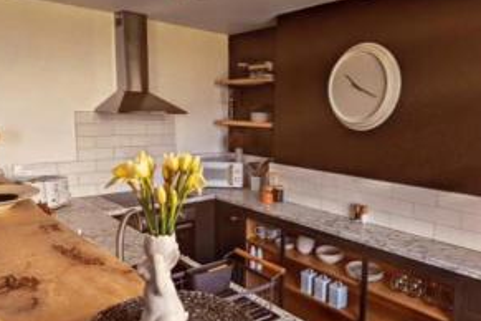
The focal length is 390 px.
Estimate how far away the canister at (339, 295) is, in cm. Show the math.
Endpoints: (338, 281), (338, 309)
Real size: about 18.5 cm
Apparent size = 309 - 281 = 28 px
Distance from the camera = focal length * real size / apparent size = 390 * 18.5 / 28 = 257.7 cm
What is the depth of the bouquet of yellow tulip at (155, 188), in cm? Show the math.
Endpoints: (106, 185), (206, 185)
Real size: about 17.7 cm
Apparent size = 206 - 106 = 100 px
Distance from the camera = focal length * real size / apparent size = 390 * 17.7 / 100 = 69.0 cm
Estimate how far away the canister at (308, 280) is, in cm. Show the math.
Endpoints: (309, 268), (305, 294)
Real size: about 17.7 cm
Apparent size = sqrt((309 - 305)^2 + (294 - 268)^2) = 26 px
Distance from the camera = focal length * real size / apparent size = 390 * 17.7 / 26 = 265.5 cm
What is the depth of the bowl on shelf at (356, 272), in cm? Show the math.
Endpoints: (344, 267), (384, 274)
Real size: about 25.6 cm
Apparent size = sqrt((384 - 344)^2 + (274 - 267)^2) = 41 px
Distance from the camera = focal length * real size / apparent size = 390 * 25.6 / 41 = 243.5 cm
